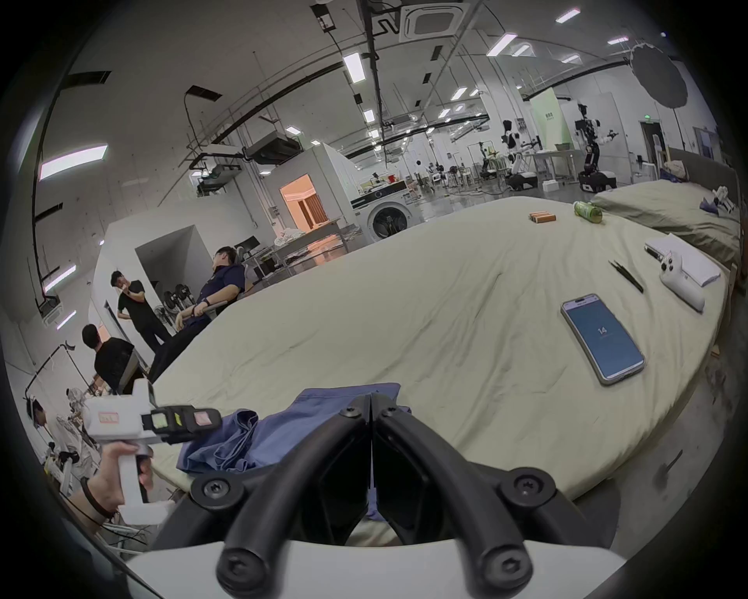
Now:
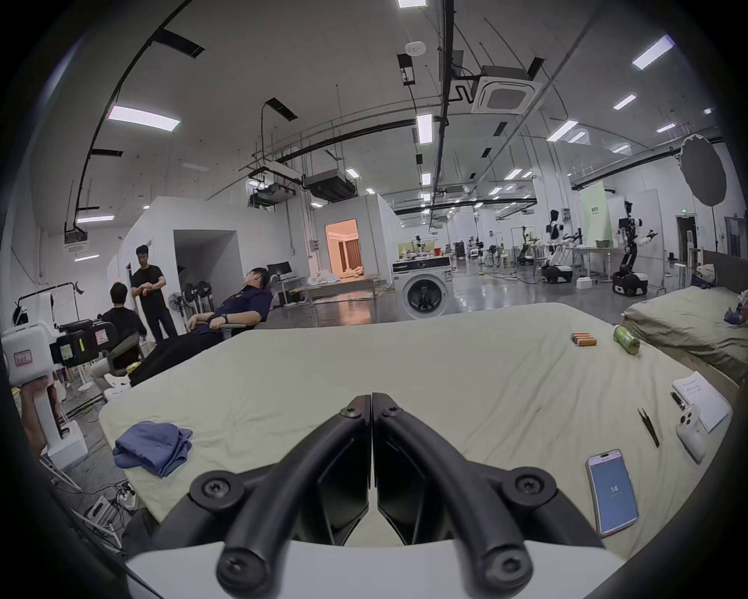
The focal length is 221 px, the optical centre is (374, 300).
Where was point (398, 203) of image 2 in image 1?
[348, 147]
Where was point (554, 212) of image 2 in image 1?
[507, 122]
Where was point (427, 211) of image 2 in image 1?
[379, 147]
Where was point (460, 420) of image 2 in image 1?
[423, 299]
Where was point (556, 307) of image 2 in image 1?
[514, 199]
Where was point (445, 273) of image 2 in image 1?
[404, 197]
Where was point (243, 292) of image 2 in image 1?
[215, 273]
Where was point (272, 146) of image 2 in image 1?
[204, 131]
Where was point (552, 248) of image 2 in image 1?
[511, 157]
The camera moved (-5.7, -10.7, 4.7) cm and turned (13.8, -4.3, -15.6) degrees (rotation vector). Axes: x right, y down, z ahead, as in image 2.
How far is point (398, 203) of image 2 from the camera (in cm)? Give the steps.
Match in image 1: (348, 147)
Lens distortion: too large to triangulate
Depth by eye ≈ 869.8 cm
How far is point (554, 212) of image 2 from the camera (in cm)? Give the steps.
Match in image 1: (507, 122)
Lens distortion: too large to triangulate
Depth by eye ≈ 345.5 cm
